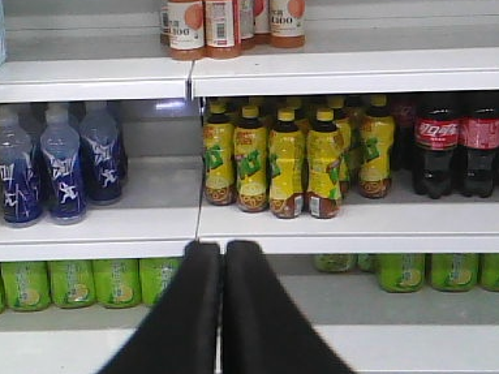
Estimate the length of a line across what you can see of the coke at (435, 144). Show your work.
Physical size ≈ 7.4 cm
Edges: (414, 144), (455, 145)
Size in pixels = √((455 - 414)² + (145 - 144)²) = 41 px
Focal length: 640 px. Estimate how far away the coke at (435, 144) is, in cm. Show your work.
Distance = focal length · physical size / size in pixels = 640 · 7.4 / 41 = 115.5 cm
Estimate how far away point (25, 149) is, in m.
1.180
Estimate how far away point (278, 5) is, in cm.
118.9
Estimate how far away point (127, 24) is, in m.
1.370
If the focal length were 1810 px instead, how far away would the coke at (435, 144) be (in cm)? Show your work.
Distance = focal length · physical size / size in pixels = 1810 · 7.4 / 41 = 326.7 cm
